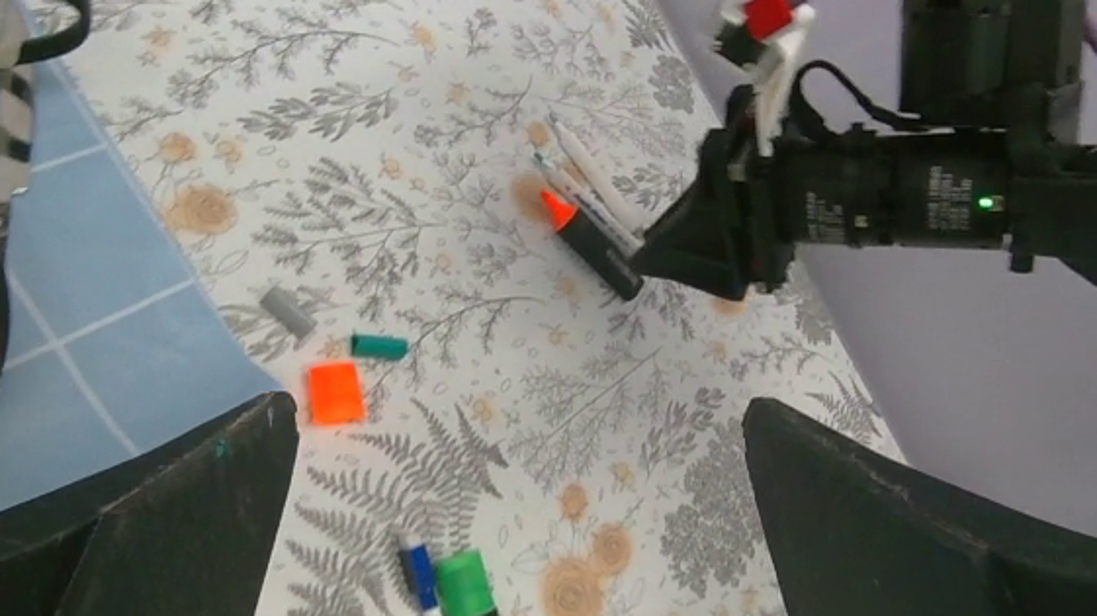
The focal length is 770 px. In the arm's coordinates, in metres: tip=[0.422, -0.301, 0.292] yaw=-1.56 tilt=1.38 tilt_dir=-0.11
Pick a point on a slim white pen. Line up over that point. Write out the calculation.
Slim white pen: at (413, 548)
Where the gripper would land: (210, 575)
Error right in the image ≈ 0.094 m
Error up in the image ≈ 0.020 m
Image right, in the arm's axes = (cos(yaw), sin(yaw)) = (cos(-1.56), sin(-1.56)) = (0.011, -1.000)
Image up, in the arm's axes = (-sin(yaw), cos(yaw)) = (1.000, 0.011)
Move = error right · image right + error up · image up = 0.094 · (0.011, -1.000) + 0.020 · (1.000, 0.011) = (0.021, -0.094) m
New position = tip + move = (0.422, -0.301) + (0.021, -0.094) = (0.443, -0.395) m
Length of the move = √(0.021² + (-0.094)²) = 0.096 m
Already lined up (within 0.02 m)? 0.096 ≥ 0.02, so no
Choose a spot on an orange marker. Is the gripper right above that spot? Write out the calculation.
Orange marker: at (583, 235)
Where the gripper would land: (210, 575)
Error right in the image ≈ 0.200 m
Error up in the image ≈ 0.241 m
Image right, in the arm's axes = (cos(yaw), sin(yaw)) = (cos(-1.56), sin(-1.56)) = (0.011, -1.000)
Image up, in the arm's axes = (-sin(yaw), cos(yaw)) = (1.000, 0.011)
Move = error right · image right + error up · image up = 0.200 · (0.011, -1.000) + 0.241 · (1.000, 0.011) = (0.243, -0.197) m
New position = tip + move = (0.422, -0.301) + (0.243, -0.197) = (0.665, -0.498) m
Length of the move = √(0.243² + (-0.197)²) = 0.313 m
Lined up (within 0.02 m)? 0.313 ≥ 0.02, so no
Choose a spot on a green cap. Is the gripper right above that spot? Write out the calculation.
Green cap: at (466, 595)
Where the gripper would land: (210, 575)
Error right in the image ≈ 0.125 m
Error up in the image ≈ -0.001 m
Image right, in the arm's axes = (cos(yaw), sin(yaw)) = (cos(-1.56), sin(-1.56)) = (0.011, -1.000)
Image up, in the arm's axes = (-sin(yaw), cos(yaw)) = (1.000, 0.011)
Move = error right · image right + error up · image up = 0.125 · (0.011, -1.000) + (-0.001) · (1.000, 0.011) = (0.000, -0.125) m
New position = tip + move = (0.422, -0.301) + (0.000, -0.125) = (0.422, -0.426) m
Length of the move = √(0.000² + (-0.125)²) = 0.125 m
Lined up (within 0.02 m)? 0.125 ≥ 0.02, so no
